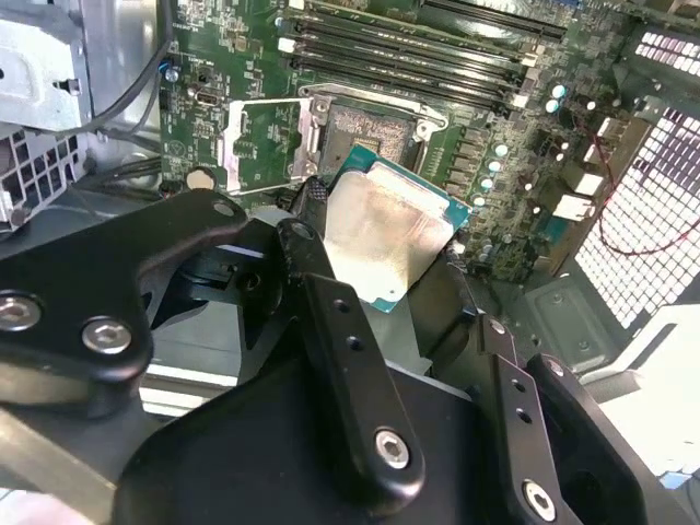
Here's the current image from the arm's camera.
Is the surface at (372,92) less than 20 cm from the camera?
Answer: No
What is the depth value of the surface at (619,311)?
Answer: 26.2 cm
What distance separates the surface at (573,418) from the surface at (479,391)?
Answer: 2.4 cm
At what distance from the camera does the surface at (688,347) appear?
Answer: 22.4 cm
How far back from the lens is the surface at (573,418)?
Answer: 9.7 cm
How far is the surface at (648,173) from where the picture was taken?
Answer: 25.7 cm
